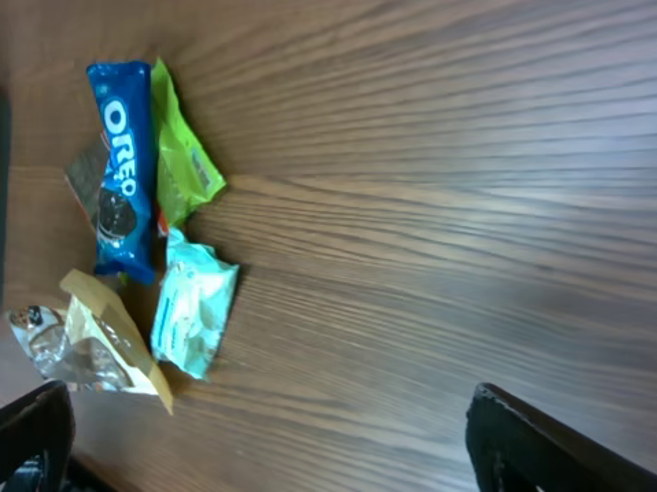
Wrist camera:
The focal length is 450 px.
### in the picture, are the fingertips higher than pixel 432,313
no

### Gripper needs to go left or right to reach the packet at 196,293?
left

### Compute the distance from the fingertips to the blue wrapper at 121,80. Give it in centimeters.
around 35 cm

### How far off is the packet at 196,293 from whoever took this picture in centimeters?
around 38 cm

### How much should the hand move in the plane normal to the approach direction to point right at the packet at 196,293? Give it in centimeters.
left by 6 cm, down by 12 cm

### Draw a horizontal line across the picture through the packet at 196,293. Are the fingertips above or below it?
below

